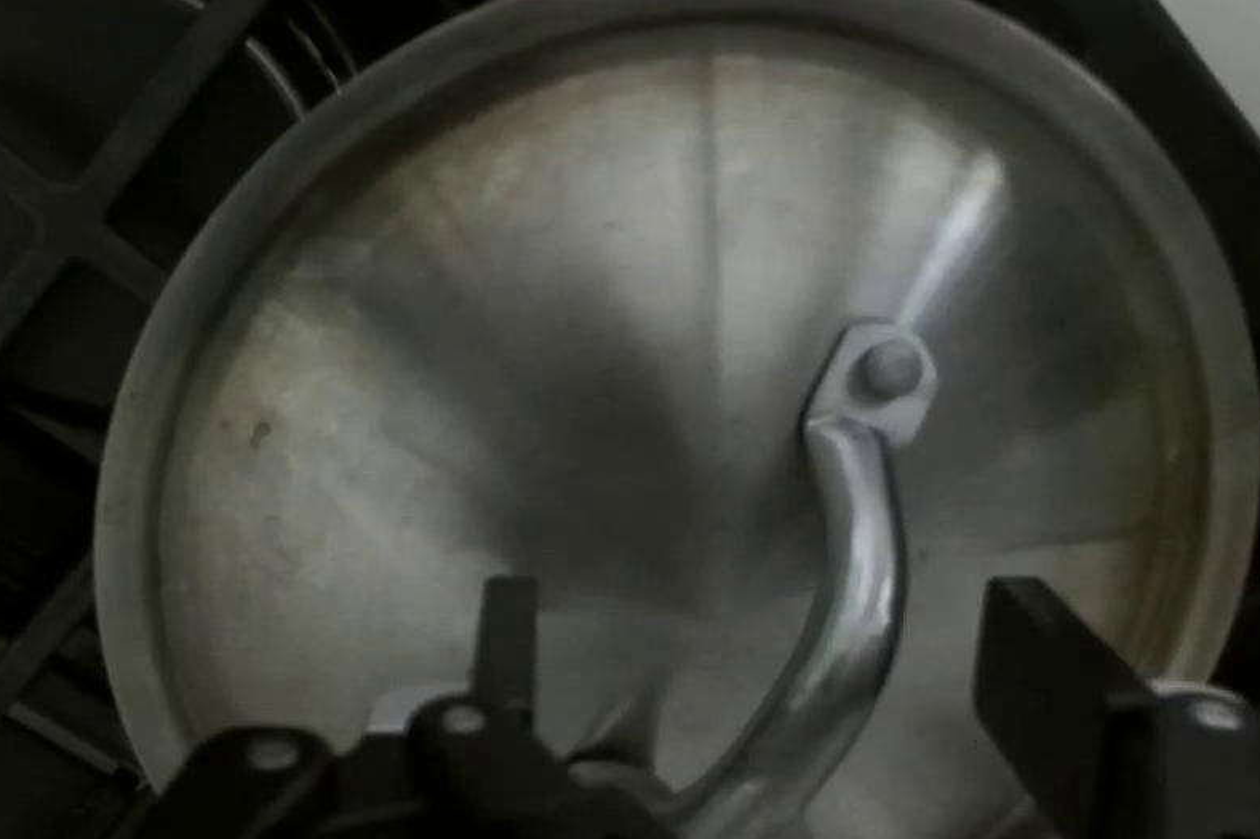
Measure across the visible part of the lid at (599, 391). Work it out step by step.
Real size ≈ 18.5 cm
Endpoints: (153, 313), (1257, 507)
Size in the image = √((1257 - 153)² + (507 - 313)²) = 1121 px
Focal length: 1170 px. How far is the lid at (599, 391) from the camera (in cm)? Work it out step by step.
Distance = focal length · real size / size in the image = 1170 · 18.5 / 1121 = 19.3 cm
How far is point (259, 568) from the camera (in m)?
0.190
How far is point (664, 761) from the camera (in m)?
0.190
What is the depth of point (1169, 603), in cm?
20.2
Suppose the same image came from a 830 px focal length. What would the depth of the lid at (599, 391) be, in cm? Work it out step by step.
Distance = focal length · real size / size in the image = 830 · 18.5 / 1121 = 13.7 cm
